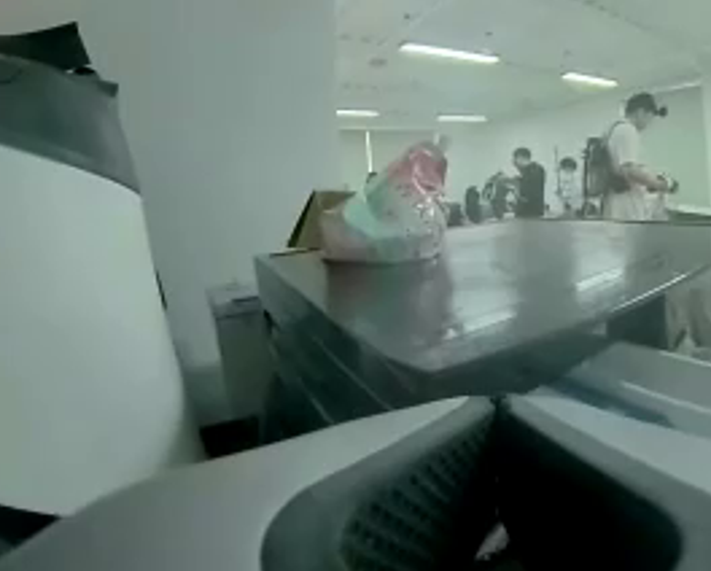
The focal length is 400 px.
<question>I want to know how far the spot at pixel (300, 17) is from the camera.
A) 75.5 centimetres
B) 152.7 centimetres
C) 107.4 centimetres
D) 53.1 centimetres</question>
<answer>B</answer>
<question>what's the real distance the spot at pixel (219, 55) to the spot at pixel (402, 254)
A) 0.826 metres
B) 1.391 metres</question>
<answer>B</answer>
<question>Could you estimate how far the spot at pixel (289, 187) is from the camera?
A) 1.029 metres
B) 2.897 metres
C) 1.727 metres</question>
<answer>C</answer>
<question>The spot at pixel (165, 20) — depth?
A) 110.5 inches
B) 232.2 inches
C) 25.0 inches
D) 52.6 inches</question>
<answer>D</answer>
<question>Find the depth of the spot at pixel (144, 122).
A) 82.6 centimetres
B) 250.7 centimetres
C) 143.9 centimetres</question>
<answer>C</answer>
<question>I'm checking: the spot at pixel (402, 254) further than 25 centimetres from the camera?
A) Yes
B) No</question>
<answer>A</answer>
